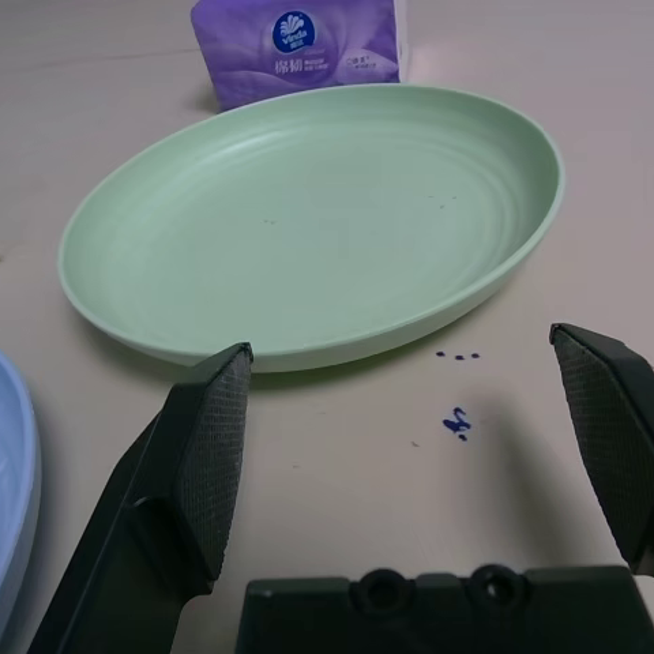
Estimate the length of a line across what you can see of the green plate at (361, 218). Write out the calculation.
Real size ≈ 18.2 cm
Edges: (62, 287), (562, 172)
Apparent size = √((562 − 62)² + (287 − 172)²) = 513 px
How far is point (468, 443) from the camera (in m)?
0.150
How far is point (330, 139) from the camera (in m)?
0.279
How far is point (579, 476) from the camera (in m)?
0.140
